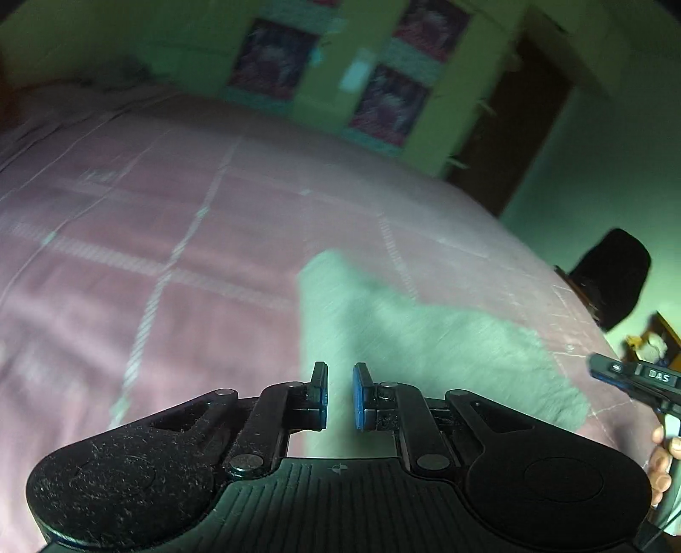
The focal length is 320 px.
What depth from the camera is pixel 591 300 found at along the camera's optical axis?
5.429 feet

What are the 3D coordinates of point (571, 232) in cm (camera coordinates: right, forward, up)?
(197.1, 213.3, 52.7)

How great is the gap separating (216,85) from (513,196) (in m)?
2.780

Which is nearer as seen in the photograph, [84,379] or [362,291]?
[84,379]

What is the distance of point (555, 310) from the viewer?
0.646 meters

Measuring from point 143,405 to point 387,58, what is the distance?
193.1 cm

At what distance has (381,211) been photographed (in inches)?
23.39

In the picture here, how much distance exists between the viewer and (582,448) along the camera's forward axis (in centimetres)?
5.4

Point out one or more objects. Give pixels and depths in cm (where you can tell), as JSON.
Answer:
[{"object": "dark doorway", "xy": [524, 128], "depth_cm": 223.4}, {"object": "pink checked bedspread", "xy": [170, 255], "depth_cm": 28.2}, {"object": "folded grey-green pants", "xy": [426, 349]}]

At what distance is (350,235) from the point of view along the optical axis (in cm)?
46.8

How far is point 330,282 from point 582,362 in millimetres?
562

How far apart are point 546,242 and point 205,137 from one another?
9.162ft

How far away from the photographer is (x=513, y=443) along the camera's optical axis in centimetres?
6.2

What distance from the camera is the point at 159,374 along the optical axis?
0.185 m

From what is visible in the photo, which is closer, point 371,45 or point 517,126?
point 371,45

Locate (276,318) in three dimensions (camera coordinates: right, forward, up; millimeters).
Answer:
(-56, 281, -21)

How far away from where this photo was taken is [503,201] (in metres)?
2.763
